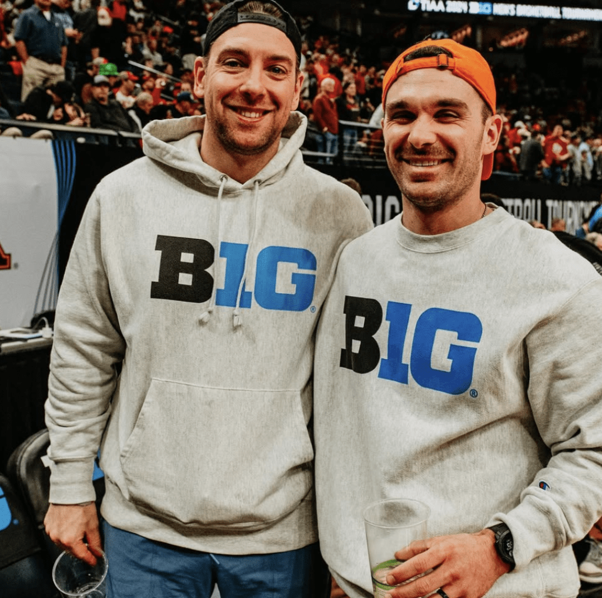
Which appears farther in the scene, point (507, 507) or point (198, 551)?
point (198, 551)

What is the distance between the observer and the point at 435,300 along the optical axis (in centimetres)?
124

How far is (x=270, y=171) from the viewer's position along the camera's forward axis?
4.91ft

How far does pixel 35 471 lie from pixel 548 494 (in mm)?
2193

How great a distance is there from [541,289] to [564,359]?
130 mm

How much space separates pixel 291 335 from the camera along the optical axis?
56.8 inches

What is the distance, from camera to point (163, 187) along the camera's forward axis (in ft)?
4.92

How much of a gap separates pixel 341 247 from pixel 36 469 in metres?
1.85

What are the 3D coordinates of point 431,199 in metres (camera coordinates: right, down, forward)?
(0.26, -0.20, 1.27)

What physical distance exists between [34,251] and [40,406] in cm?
144

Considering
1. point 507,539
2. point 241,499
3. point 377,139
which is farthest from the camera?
point 377,139

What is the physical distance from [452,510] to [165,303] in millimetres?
743

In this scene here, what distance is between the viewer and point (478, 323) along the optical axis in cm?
119

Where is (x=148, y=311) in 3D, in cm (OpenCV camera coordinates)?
(-34, 3, 144)

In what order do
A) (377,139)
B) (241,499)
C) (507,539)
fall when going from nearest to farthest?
(507,539)
(241,499)
(377,139)

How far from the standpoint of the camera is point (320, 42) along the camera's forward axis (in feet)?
61.2

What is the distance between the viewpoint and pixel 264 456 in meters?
1.41

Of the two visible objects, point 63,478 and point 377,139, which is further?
point 377,139

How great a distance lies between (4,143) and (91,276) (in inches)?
124

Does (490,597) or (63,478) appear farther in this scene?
(63,478)

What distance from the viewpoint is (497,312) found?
1181 mm

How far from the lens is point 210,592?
4.88 ft

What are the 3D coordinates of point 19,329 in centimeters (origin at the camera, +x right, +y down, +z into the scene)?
(-166, 18, 378)
